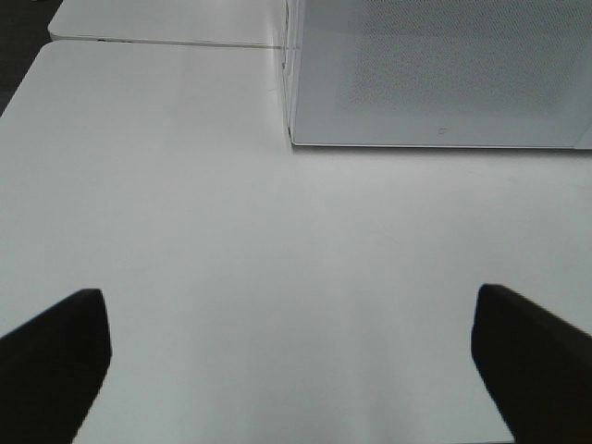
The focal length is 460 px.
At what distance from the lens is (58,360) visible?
9.6 cm

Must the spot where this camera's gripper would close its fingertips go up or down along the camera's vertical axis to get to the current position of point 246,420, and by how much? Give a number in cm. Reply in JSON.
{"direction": "down", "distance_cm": 12.6}

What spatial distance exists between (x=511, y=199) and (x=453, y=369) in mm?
214

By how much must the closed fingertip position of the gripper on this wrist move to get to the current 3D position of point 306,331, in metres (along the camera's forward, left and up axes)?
(0.261, -0.010, -0.077)

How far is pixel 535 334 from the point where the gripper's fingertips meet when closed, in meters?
0.056

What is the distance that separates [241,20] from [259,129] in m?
0.279

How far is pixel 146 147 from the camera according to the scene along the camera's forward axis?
529 millimetres

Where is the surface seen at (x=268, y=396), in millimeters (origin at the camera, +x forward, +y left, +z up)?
(345, 19, -146)

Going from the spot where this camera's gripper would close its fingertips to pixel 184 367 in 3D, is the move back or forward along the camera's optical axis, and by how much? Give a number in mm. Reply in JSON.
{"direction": "forward", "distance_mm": 236}

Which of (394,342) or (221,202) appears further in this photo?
(221,202)

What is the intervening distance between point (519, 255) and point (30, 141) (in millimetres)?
539

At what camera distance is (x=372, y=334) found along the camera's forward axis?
1.256 feet

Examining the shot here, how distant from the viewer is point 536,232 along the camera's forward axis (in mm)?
462

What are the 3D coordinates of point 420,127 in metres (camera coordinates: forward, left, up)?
(0.504, -0.139, 0.082)

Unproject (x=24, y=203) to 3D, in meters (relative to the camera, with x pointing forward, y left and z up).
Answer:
(0.463, 0.271, -0.001)

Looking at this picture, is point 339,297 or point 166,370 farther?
point 339,297

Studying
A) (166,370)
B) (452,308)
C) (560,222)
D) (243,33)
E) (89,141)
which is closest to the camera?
(166,370)

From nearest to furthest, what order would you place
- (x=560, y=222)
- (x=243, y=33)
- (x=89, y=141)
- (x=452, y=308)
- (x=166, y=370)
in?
(x=166, y=370) < (x=452, y=308) < (x=560, y=222) < (x=89, y=141) < (x=243, y=33)

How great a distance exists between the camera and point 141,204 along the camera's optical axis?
47.0 centimetres

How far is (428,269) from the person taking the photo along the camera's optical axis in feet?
1.392

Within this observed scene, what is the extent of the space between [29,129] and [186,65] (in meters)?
0.220

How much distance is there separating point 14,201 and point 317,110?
321mm

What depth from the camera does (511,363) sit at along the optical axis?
10.4cm

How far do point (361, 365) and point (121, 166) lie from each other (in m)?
0.329

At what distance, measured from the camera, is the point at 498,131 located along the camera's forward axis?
51.2 centimetres

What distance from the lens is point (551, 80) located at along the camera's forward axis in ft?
1.528

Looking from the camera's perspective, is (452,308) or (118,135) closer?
(452,308)
